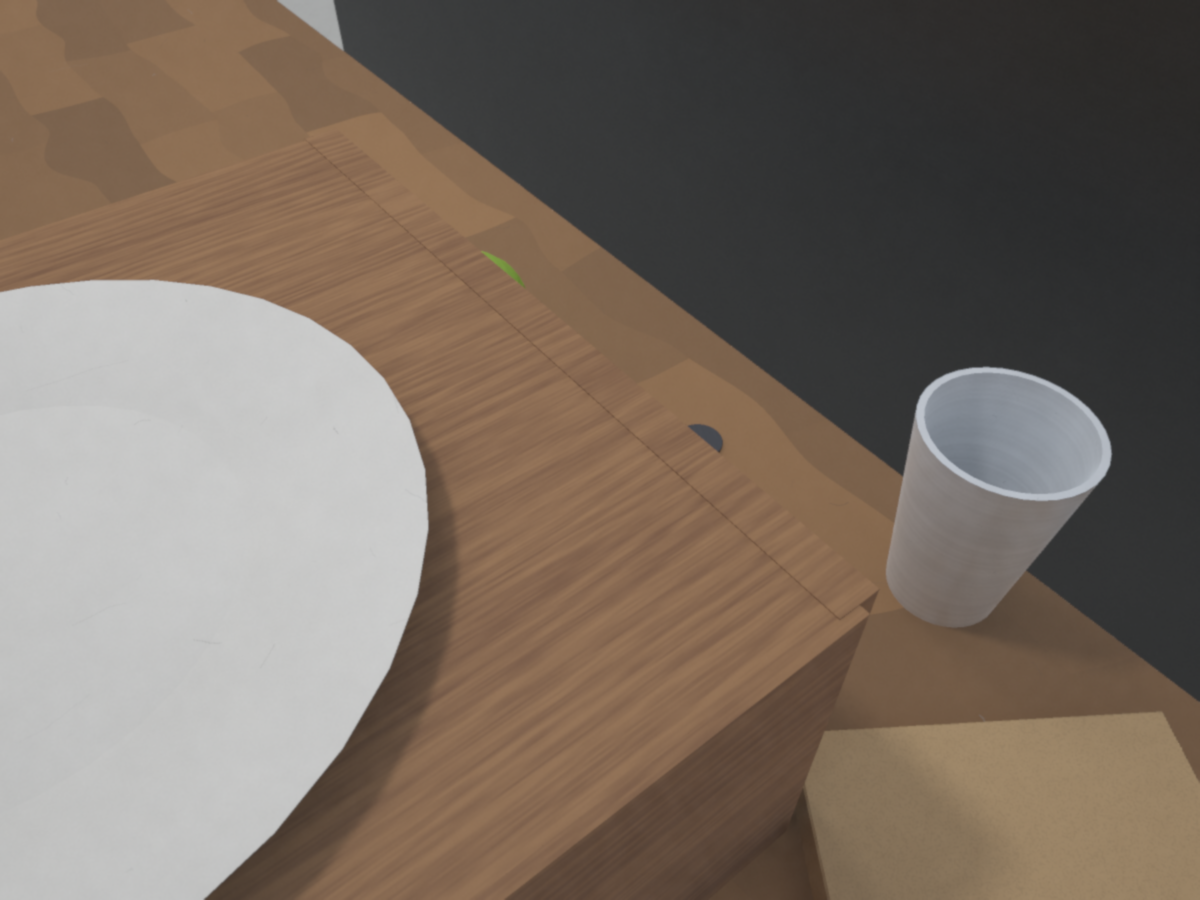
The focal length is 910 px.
What's the camera's distance to the cup @ 974,520? (Unit: mm)
The depth is 345 mm.
What's the camera's distance to point 512,375? (Unit: mm)
The depth is 301 mm.
What's the camera's distance to point 937,797? (Unit: mm)
The depth is 333 mm.
What's the camera's distance to point 994,852? (Unit: mm)
The depth is 319 mm.
What's the camera's distance to point 1082,32? (Unit: mm)
The depth is 550 mm.
What's the camera's distance to point 269,113? (Unit: mm)
The depth is 742 mm.
depth from camera for point 907,586
(Unit: mm)
Around 403 mm.
Estimate the distance from the camera to point 862,817. (Unit: mm)
It's 328 mm away.
